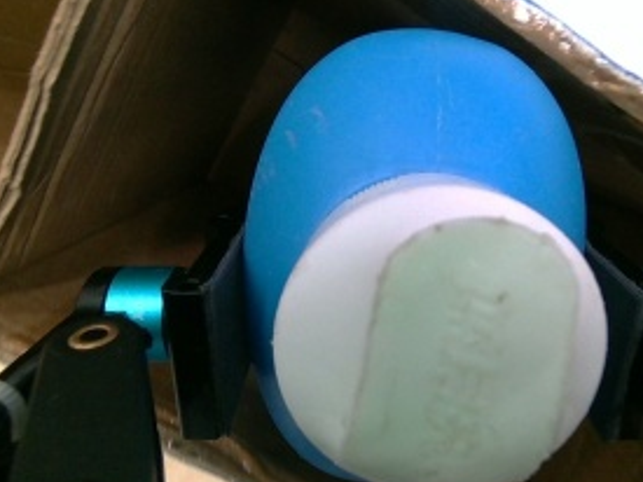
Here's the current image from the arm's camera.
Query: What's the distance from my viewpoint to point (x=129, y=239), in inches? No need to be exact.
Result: Approximately 6 in
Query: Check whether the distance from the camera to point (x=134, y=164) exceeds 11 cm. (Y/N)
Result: Y
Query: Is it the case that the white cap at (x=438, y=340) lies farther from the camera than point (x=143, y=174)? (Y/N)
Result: N
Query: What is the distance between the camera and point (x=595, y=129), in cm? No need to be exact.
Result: Approximately 8 cm
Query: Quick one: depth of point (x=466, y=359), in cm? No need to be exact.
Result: Approximately 6 cm
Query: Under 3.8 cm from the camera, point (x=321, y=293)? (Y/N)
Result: N
